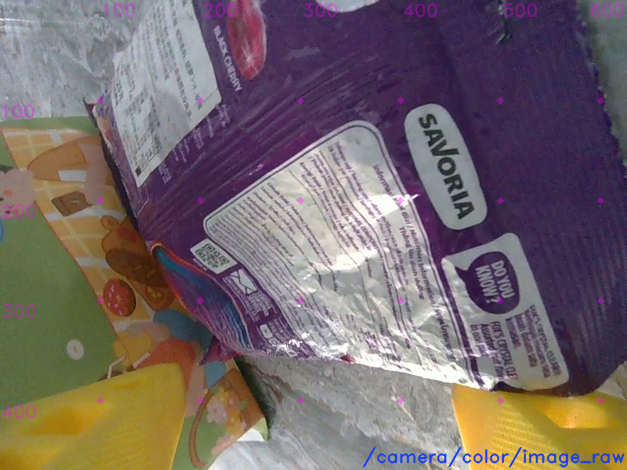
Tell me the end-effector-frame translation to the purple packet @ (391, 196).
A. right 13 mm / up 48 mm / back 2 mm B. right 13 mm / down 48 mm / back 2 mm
A
